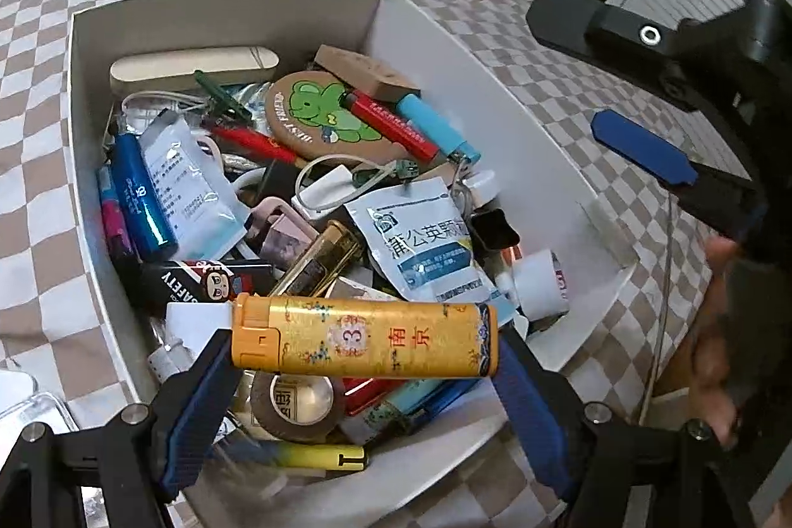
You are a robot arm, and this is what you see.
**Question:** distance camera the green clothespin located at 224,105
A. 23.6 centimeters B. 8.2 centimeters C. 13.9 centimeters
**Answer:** A

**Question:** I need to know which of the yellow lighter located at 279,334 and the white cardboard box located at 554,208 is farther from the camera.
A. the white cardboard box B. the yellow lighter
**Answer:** A

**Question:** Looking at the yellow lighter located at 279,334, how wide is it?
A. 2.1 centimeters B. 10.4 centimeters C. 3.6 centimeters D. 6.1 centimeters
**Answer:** A

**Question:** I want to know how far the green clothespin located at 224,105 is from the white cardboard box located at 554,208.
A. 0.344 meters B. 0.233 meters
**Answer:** B

